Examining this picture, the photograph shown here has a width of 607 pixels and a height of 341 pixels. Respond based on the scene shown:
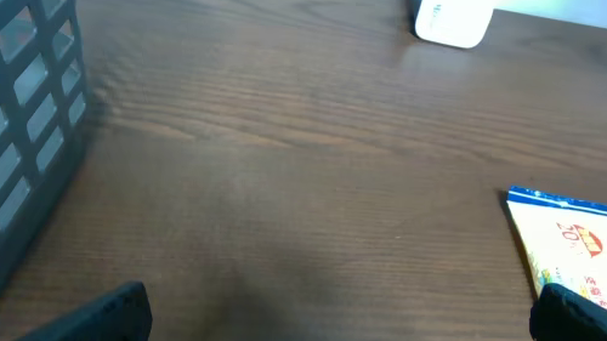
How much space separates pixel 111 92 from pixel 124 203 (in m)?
0.114

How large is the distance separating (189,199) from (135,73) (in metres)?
0.146

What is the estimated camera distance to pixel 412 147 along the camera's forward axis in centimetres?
34.3

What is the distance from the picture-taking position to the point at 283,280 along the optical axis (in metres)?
0.243

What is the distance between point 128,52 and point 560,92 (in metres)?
0.478

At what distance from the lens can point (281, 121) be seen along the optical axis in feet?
1.109

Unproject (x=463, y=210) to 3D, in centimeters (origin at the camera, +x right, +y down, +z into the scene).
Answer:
(12.7, 3.2, 30.2)

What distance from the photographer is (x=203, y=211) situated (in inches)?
10.53

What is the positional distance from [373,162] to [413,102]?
4.12 inches

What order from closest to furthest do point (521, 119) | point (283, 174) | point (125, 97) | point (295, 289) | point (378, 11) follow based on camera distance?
1. point (295, 289)
2. point (283, 174)
3. point (125, 97)
4. point (521, 119)
5. point (378, 11)

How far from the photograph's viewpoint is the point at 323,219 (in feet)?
0.911

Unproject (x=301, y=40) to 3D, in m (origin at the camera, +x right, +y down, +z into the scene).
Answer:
(-0.001, -0.142, 0.431)

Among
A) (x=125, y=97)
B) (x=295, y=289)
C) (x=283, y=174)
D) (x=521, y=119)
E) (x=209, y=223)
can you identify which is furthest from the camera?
(x=521, y=119)

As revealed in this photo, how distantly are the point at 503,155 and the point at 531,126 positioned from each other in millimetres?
73

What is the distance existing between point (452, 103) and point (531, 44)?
0.239 meters

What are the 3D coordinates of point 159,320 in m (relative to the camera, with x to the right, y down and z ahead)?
(-0.076, 0.081, 0.218)

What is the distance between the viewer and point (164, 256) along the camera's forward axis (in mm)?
243

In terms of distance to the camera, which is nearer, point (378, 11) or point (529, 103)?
point (529, 103)

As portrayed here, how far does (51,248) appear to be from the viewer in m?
0.237

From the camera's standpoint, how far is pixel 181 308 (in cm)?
22.3

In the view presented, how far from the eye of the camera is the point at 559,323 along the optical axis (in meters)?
0.081

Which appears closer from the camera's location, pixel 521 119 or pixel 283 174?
pixel 283 174
